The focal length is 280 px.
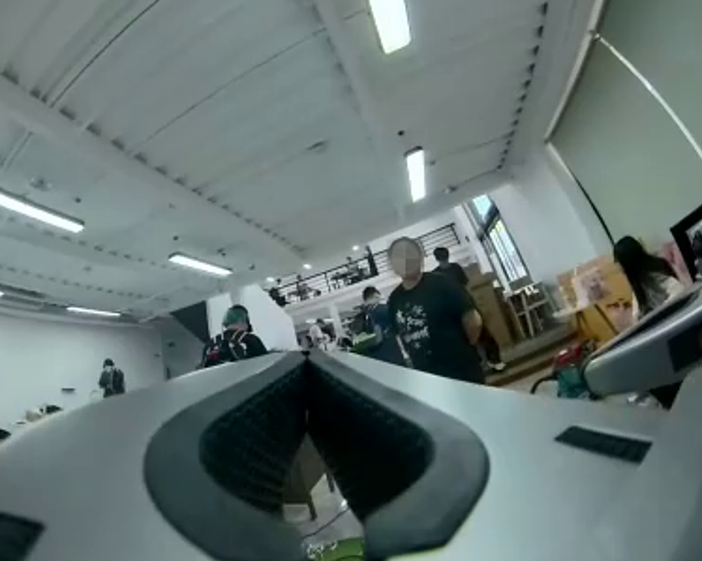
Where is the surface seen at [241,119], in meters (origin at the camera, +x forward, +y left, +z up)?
(1.865, 0.846, 1.252)

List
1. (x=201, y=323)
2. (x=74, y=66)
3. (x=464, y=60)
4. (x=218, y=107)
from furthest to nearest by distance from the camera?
(x=201, y=323) > (x=464, y=60) > (x=218, y=107) > (x=74, y=66)

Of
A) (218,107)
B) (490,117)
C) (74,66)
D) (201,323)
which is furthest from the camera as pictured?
(201,323)

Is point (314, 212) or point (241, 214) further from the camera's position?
point (314, 212)

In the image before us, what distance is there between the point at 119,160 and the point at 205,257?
8.804ft

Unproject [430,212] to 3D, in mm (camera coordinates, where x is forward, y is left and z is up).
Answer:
(4561, -1327, 1066)

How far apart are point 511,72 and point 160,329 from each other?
6951 mm

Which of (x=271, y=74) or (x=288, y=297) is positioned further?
(x=288, y=297)

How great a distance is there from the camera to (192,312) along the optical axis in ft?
17.089

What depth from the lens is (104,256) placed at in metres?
3.054

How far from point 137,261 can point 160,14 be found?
3748mm

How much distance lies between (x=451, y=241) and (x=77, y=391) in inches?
313.31

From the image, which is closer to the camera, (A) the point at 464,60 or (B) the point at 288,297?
(A) the point at 464,60

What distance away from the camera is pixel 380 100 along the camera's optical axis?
2.150m

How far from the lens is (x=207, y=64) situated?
1.304 meters

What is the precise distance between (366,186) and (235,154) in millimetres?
1896

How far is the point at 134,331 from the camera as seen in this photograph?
15.530 ft

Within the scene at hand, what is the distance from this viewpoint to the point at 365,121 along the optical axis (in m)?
2.171

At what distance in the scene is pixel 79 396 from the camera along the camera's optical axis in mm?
3926

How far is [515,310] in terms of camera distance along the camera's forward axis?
15.181 feet

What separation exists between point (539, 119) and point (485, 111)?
0.736 m

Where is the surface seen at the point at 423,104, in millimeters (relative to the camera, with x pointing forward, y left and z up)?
(2370, -749, 1637)

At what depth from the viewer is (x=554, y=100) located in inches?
93.44
